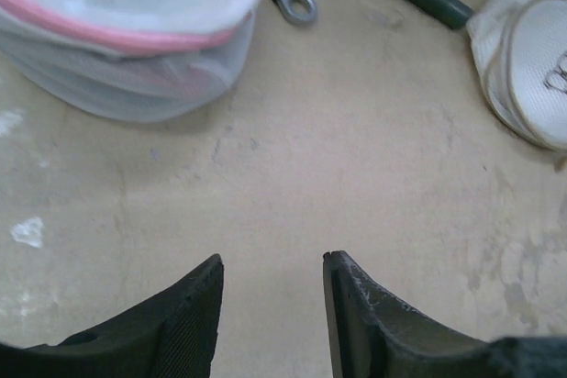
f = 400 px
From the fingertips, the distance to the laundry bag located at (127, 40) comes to 0.11 metres.
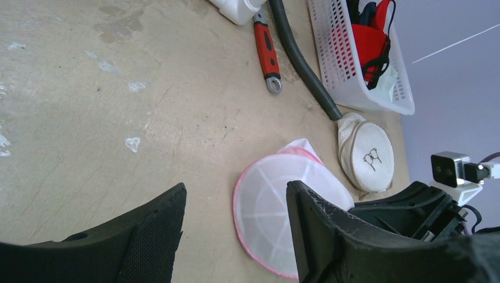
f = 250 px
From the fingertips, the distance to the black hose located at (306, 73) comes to 0.40 metres.
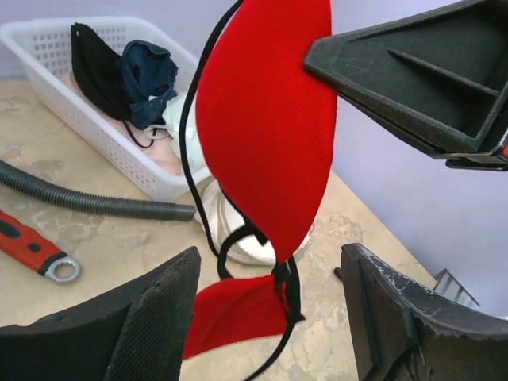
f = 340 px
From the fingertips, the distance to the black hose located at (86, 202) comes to 0.40 metres.
